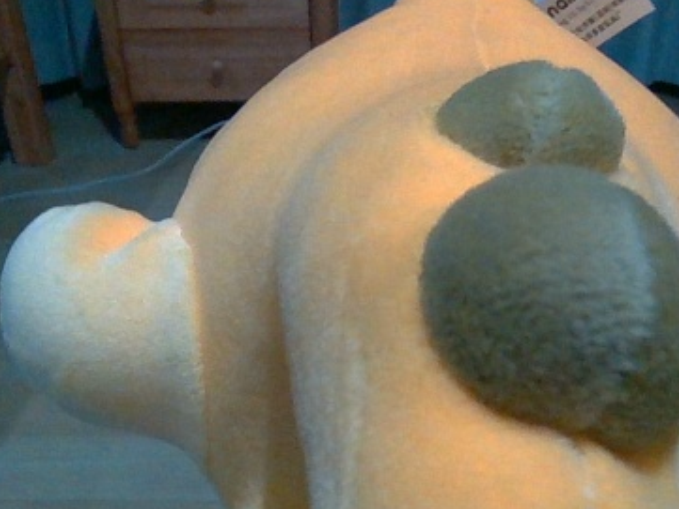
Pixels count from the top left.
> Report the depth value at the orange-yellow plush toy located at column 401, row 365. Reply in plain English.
Its depth is about 6.4 cm.
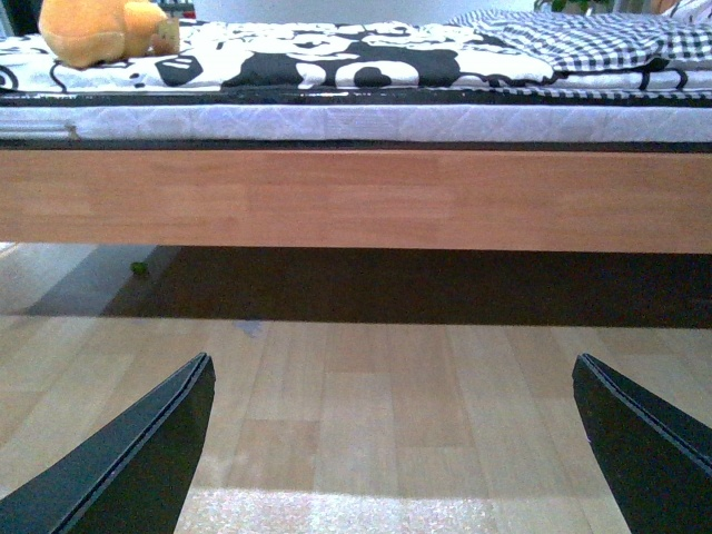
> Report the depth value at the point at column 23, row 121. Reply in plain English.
Its depth is about 69.8 cm.
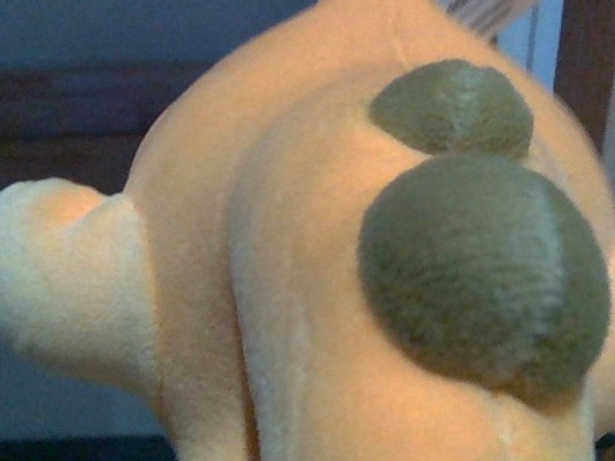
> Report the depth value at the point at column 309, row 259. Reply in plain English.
Its depth is about 6.5 cm.
